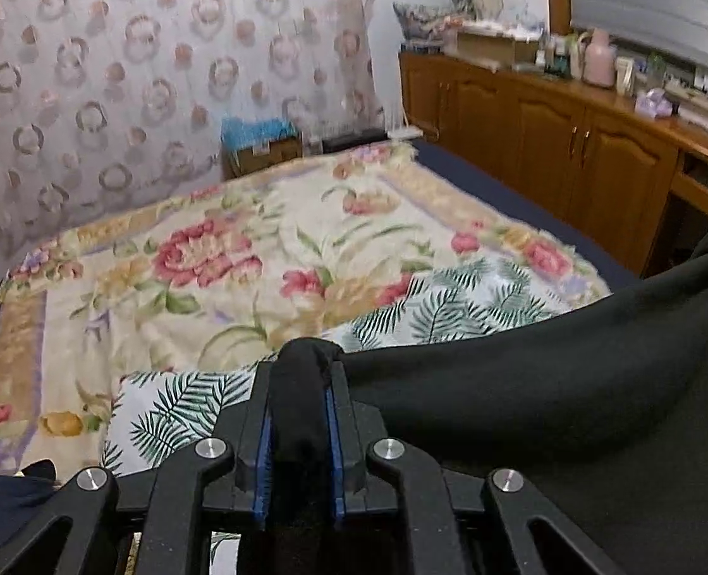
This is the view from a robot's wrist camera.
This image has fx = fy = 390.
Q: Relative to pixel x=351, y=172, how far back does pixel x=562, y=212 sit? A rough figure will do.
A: roughly 24 cm
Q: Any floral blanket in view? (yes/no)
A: yes
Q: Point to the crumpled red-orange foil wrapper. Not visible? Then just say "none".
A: none
